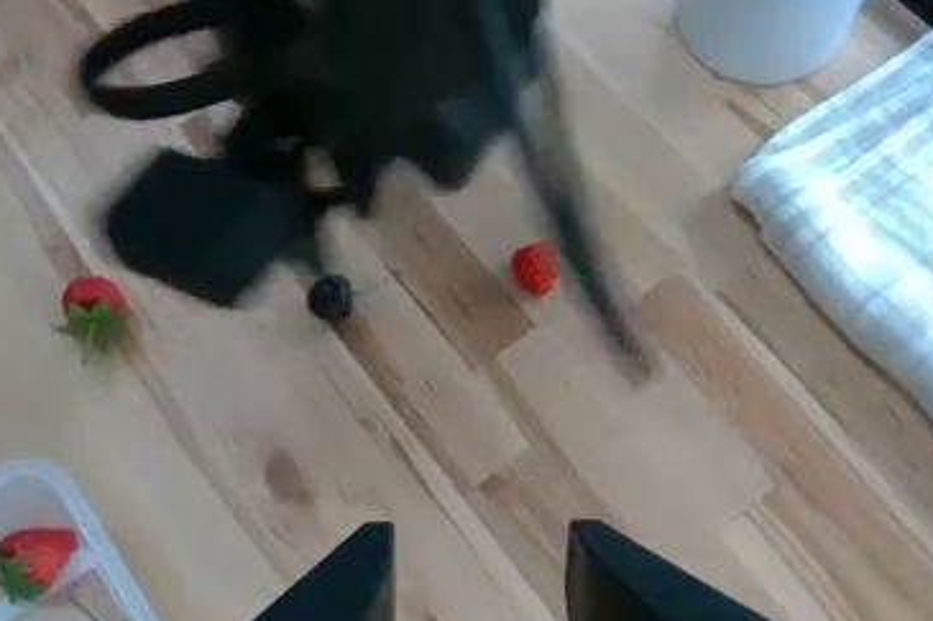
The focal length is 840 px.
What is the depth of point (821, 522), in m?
0.402
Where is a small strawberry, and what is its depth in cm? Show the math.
Location: (24, 560)
Opposite edges: (20, 530), (20, 599)
Span in pixels = 599 - 530 = 69 px
Actual span ~ 3.2 cm
Distance from the camera = focal length * actual span / span in pixels = 840 * 3.2 / 69 = 39.0 cm
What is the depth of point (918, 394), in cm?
40.8
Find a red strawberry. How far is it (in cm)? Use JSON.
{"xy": [93, 297], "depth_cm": 42.5}
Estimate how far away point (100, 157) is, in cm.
49.1
